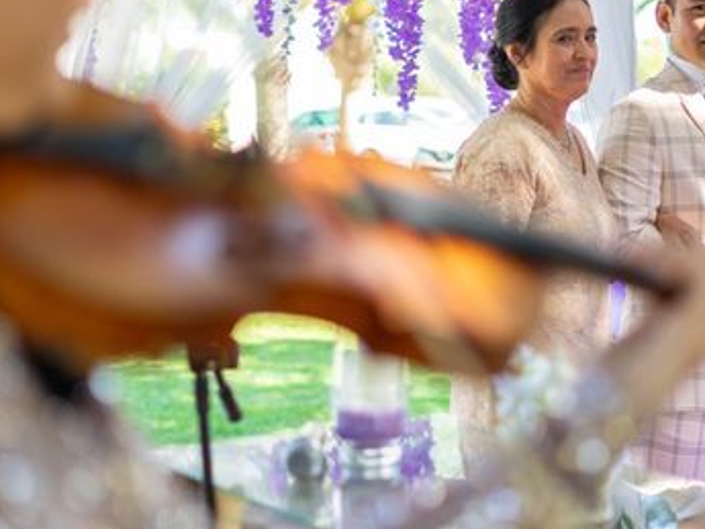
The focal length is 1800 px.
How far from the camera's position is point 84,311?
3.06ft

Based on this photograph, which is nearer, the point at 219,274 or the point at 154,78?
the point at 219,274

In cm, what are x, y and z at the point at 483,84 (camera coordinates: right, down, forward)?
(44, -61, 611)

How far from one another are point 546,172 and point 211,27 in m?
1.01

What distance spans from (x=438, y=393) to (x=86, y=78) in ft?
4.28

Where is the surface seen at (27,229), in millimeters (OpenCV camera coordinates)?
(-165, -18, 923)

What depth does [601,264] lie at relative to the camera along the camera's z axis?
1004mm

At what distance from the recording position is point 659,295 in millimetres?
1004

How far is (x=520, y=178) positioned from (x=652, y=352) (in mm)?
2670

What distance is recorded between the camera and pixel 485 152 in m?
3.67

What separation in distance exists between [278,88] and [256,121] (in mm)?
664

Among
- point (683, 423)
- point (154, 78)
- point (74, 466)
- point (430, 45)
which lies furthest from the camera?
point (430, 45)

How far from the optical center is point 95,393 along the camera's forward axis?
3.54ft

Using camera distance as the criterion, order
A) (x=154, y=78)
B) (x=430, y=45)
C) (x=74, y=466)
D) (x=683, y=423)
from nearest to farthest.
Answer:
(x=74, y=466) < (x=154, y=78) < (x=683, y=423) < (x=430, y=45)

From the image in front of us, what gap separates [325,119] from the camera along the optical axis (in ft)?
19.6

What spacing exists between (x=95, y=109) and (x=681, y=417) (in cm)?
274

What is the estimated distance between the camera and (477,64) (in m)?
5.77

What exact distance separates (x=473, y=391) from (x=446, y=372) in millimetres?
2335

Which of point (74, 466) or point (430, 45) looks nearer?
point (74, 466)

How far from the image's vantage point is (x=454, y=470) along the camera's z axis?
2788 millimetres

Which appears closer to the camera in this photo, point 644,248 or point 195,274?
point 195,274

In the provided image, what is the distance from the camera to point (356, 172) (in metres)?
1.08

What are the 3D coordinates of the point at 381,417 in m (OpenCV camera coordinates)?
(0.05, 0.24, 2.87)
